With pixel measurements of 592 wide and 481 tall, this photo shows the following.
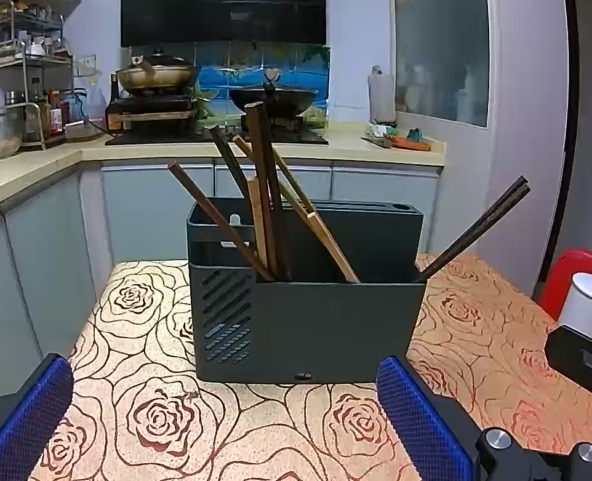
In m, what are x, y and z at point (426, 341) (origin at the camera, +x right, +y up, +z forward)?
(0.162, -0.118, 0.430)

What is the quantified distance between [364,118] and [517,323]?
137.0cm

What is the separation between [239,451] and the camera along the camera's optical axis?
0.883ft

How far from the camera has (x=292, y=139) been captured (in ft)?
4.109

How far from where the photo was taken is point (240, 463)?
25.8 centimetres

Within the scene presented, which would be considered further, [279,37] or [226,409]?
[279,37]

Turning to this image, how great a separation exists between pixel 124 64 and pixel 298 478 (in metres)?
1.693

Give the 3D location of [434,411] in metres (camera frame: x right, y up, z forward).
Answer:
(0.035, -0.040, 0.082)

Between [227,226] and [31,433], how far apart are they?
21.3cm

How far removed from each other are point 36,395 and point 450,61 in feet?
4.385

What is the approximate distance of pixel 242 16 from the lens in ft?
4.340

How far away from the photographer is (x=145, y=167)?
3.562 feet

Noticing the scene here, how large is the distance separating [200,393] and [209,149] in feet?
2.926

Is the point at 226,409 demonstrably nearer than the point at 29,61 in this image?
Yes

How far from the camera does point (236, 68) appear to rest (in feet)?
4.952

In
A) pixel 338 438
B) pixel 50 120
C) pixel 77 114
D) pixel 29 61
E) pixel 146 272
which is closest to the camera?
pixel 338 438

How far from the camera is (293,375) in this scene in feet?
1.144

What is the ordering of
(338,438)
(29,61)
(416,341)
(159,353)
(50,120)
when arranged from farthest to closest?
1. (50,120)
2. (29,61)
3. (416,341)
4. (159,353)
5. (338,438)

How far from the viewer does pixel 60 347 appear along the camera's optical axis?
0.914 metres

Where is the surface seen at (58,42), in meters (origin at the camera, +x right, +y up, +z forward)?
(-0.940, 0.857, 1.198)

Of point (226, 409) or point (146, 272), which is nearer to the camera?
point (226, 409)

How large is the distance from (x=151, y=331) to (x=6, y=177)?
63.5cm

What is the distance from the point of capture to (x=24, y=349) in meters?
0.715
